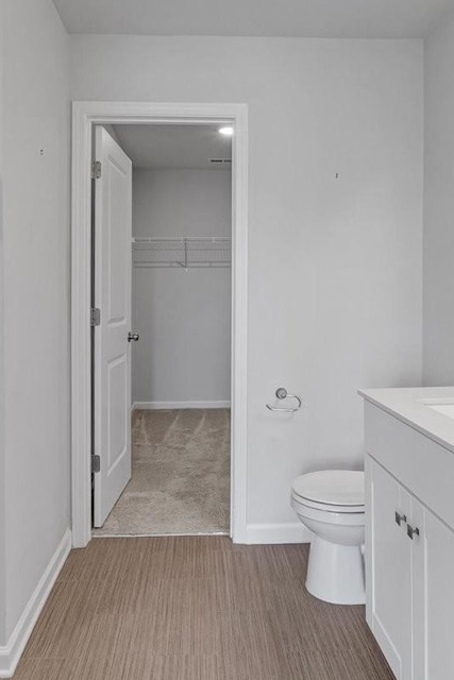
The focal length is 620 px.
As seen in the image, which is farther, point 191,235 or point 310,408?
point 191,235

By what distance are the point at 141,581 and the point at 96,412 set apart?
810 mm

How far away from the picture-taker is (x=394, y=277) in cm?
295

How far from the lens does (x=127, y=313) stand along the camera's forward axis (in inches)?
143

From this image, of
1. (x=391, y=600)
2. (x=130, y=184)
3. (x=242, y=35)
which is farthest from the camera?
(x=130, y=184)

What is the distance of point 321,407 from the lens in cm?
298

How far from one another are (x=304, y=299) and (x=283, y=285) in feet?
0.40

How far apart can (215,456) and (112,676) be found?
2486 mm

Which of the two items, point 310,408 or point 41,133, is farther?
point 310,408

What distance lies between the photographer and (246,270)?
288 centimetres

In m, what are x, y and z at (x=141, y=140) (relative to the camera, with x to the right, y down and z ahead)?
(-0.67, -1.56, 4.75)

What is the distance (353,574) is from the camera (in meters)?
2.46

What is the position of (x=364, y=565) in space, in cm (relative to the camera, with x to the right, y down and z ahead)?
(53, 87, 246)

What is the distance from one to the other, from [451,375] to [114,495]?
1.86 m

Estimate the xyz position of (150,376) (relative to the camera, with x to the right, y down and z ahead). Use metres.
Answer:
(-0.76, 0.36, 6.15)

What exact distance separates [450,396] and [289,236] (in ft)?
4.13

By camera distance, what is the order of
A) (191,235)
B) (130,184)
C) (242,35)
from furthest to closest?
1. (191,235)
2. (130,184)
3. (242,35)

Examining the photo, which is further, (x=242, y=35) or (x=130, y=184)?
(x=130, y=184)

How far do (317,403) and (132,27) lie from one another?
75.7 inches

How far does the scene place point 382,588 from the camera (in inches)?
75.3

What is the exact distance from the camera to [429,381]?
2919 millimetres

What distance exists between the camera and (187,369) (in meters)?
6.18

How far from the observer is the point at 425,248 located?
2902 millimetres
